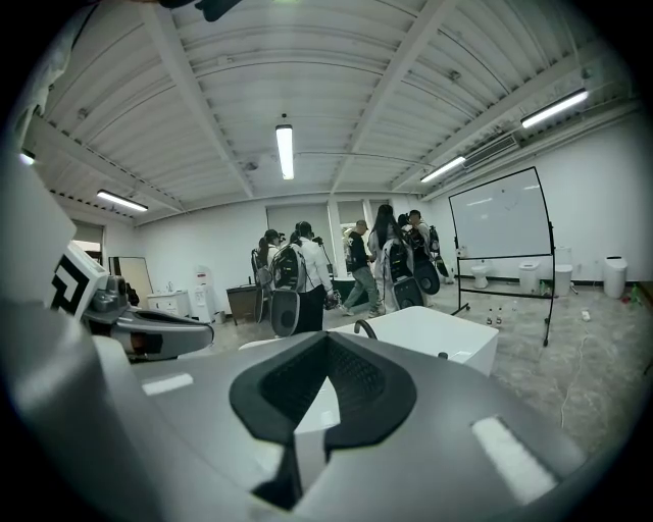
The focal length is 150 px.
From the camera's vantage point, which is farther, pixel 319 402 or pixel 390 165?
pixel 390 165

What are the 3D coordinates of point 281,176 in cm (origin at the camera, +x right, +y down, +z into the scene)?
(-100.8, -169.0, 285.8)

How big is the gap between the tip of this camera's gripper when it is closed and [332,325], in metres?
2.492

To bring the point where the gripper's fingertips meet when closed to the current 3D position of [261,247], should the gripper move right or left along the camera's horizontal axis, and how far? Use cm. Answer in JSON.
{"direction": "left", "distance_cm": 83.7}

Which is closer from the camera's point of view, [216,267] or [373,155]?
[373,155]

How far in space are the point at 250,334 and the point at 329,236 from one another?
272.5 centimetres

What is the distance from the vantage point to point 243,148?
178.7cm

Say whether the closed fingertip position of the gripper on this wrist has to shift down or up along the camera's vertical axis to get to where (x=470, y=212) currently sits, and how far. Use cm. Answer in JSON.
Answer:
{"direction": "up", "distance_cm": 64.4}

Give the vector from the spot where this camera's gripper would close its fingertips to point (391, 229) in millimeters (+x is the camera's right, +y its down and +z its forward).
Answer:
(601, -342, 1332)

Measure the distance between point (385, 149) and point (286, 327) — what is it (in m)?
3.090

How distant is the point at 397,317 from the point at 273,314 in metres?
1.137

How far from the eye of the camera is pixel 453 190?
317.0cm

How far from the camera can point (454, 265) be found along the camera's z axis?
3481 millimetres

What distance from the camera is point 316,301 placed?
1.531 m

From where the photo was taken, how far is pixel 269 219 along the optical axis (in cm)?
347.4

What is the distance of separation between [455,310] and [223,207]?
5.073 m

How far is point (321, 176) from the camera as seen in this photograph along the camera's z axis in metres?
3.111

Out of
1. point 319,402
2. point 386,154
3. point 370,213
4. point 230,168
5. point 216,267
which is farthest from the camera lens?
point 370,213

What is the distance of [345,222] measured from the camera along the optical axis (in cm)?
382.3

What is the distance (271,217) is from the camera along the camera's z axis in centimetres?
348.4

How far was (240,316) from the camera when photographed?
2.746 metres

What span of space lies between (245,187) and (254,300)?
2.211m

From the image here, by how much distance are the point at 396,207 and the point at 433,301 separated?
2632 mm

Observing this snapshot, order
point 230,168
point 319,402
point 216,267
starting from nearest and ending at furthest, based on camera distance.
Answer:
point 319,402 → point 230,168 → point 216,267

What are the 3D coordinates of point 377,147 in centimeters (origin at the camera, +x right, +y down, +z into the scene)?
(79.4, -191.8, 224.0)

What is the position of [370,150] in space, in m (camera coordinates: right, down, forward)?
(0.706, -1.910, 2.327)

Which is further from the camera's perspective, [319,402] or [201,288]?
[201,288]
